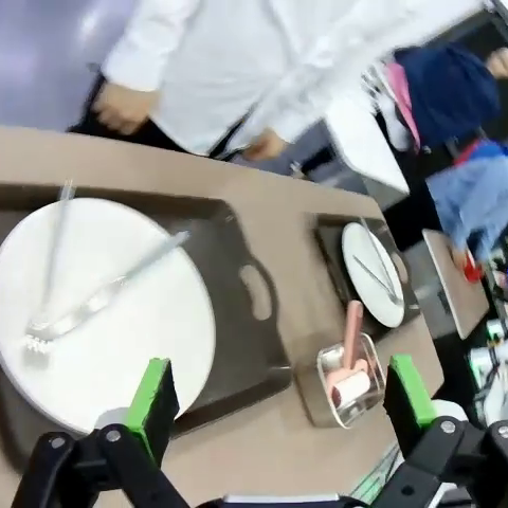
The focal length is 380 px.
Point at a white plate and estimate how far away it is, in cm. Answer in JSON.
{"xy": [357, 246], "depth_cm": 90.2}
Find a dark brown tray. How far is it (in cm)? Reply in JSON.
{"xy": [251, 367], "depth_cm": 50.5}
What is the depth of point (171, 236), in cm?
49.6
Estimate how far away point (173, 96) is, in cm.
60.4
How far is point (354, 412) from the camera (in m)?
0.578
